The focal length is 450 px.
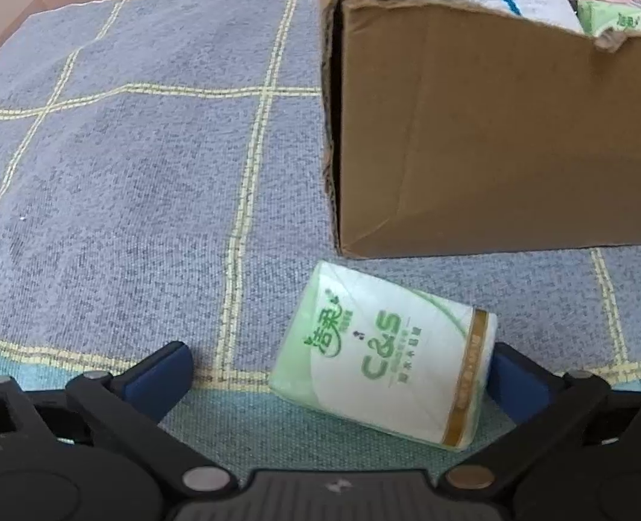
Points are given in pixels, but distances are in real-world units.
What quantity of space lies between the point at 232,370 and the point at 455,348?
0.07m

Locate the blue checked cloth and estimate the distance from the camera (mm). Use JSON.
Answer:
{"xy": [103, 149], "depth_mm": 202}

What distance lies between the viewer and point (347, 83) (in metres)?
0.10

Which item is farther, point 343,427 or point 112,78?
point 112,78

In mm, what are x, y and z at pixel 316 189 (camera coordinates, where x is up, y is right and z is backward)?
(30, -2, -186)

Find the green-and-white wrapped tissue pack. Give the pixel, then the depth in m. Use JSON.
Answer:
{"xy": [392, 354], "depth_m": 0.130}

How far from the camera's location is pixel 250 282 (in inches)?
6.47

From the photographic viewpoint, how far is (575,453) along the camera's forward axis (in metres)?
0.06

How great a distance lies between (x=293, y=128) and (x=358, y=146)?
0.10m

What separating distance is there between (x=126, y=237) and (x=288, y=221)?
0.07 metres

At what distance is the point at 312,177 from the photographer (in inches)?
7.45

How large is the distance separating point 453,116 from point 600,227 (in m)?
0.09

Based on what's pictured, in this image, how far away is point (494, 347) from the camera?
0.425 feet

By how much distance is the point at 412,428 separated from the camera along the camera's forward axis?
0.12 metres

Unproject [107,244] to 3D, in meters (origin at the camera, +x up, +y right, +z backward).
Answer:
(0.006, -0.089, -0.173)

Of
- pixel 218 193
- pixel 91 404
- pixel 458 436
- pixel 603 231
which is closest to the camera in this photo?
pixel 91 404

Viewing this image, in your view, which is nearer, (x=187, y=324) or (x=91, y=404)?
(x=91, y=404)

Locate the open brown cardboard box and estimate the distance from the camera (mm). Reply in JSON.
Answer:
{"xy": [555, 149], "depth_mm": 109}

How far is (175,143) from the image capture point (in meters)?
0.20

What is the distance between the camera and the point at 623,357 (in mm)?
142
